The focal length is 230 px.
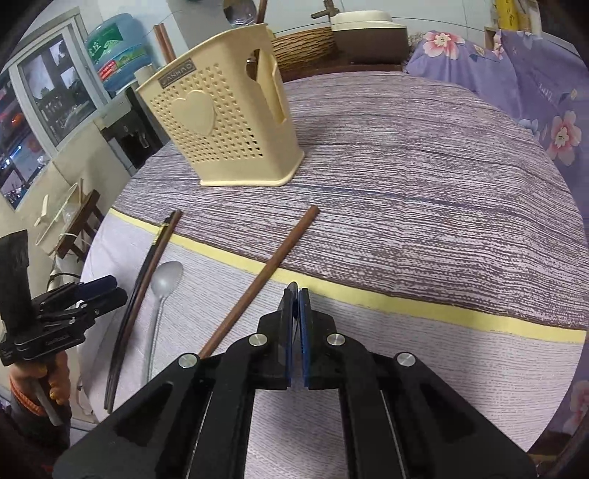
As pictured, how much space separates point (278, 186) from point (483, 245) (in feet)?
0.621

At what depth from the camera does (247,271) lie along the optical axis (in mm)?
169

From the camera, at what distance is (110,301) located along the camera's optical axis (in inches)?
5.96

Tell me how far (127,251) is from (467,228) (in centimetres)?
37.1

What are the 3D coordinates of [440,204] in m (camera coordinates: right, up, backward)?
(0.115, 0.026, -0.151)

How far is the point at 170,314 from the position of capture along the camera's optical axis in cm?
16.3

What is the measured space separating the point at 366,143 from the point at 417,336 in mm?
200

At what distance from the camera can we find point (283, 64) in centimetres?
63.1

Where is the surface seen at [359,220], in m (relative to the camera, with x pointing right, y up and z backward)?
(0.049, 0.014, -0.168)

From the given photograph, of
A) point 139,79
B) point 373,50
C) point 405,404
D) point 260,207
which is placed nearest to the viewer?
point 405,404

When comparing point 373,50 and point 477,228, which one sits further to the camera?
point 373,50

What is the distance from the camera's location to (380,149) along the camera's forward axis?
21.2 cm

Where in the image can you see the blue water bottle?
(112, 48)

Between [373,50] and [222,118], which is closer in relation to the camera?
[222,118]

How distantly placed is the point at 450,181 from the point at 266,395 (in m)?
0.217

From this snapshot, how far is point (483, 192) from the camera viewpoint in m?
0.141

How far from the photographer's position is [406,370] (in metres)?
0.059

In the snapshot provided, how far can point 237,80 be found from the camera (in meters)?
0.135
